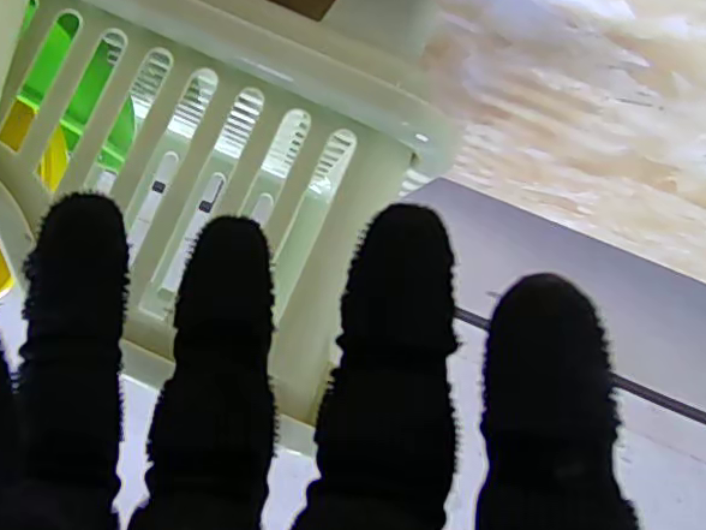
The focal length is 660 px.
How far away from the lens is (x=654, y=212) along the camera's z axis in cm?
42.9

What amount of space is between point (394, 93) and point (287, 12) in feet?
0.178

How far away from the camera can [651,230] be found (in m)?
0.465

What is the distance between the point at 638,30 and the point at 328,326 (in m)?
0.154

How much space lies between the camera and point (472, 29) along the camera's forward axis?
0.303 m

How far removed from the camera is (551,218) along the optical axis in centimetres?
51.4

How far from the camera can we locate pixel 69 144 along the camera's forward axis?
25.8 cm

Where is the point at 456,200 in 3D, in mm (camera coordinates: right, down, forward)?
(77, -51, 547)

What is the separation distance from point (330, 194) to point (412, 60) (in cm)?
7.2

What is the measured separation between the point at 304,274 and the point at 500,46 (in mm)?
137

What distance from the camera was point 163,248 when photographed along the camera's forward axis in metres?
0.248

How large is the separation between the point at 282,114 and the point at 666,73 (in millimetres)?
148

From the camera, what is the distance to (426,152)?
279mm

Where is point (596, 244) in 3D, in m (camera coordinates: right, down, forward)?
(0.181, -0.015, 0.555)

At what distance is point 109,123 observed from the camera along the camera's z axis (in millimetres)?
251

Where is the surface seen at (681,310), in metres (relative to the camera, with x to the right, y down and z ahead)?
(0.242, 0.035, 0.557)

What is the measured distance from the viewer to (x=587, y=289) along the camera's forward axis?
0.552m

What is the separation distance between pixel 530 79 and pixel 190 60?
16.2 centimetres
